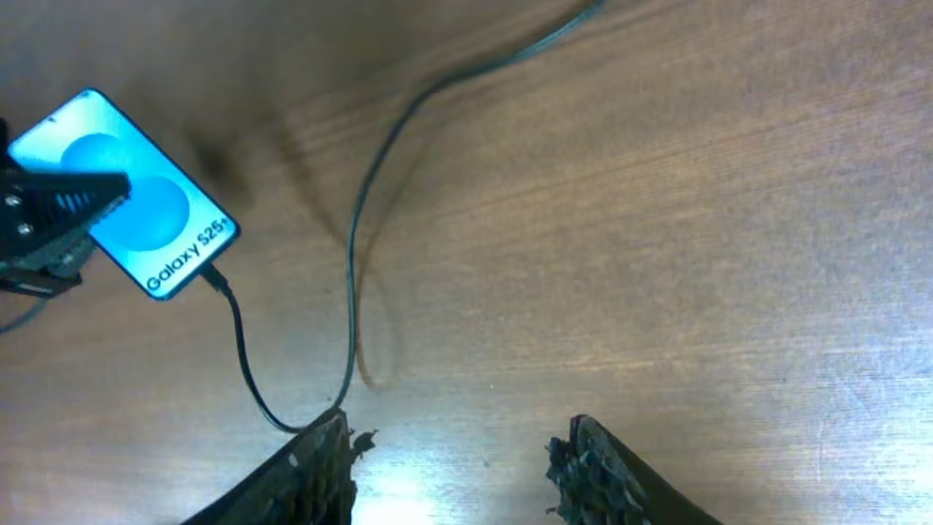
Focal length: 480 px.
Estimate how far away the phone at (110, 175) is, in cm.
35.0
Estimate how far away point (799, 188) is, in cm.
22.7
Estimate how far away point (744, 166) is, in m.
0.237
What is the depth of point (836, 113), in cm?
21.9
